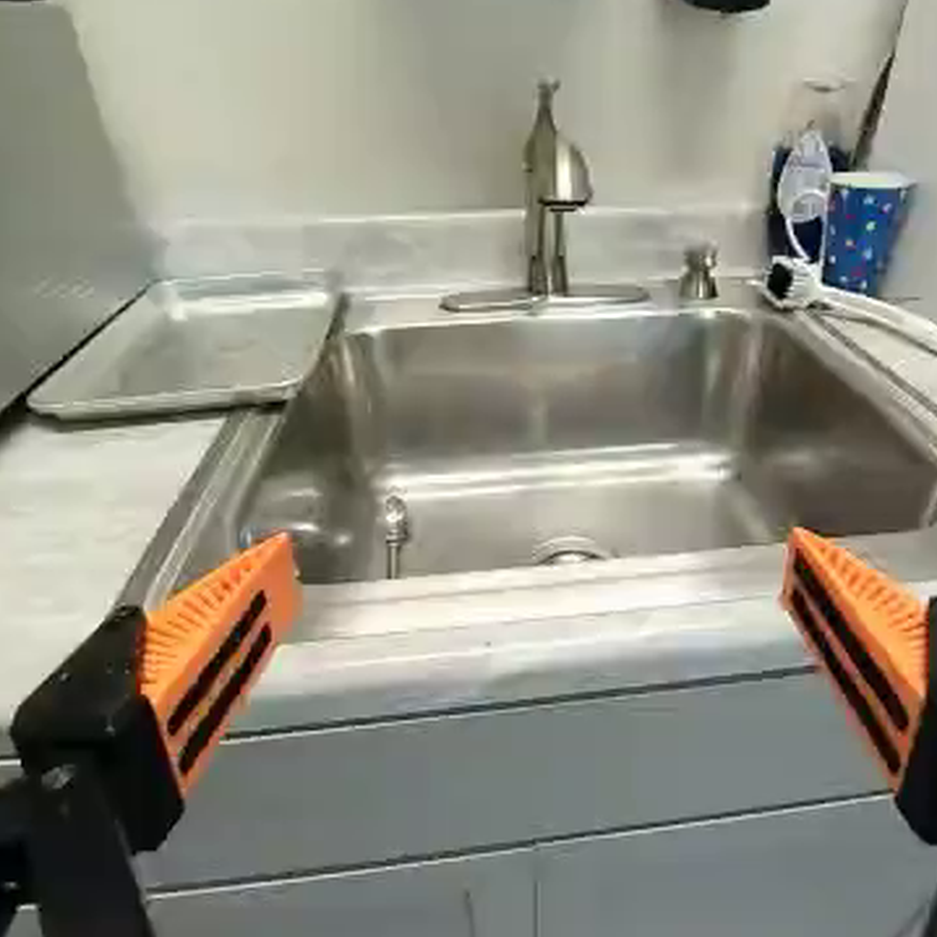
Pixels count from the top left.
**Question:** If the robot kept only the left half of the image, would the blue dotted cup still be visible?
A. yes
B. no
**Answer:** B. no

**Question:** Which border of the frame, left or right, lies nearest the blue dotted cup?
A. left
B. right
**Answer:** B. right

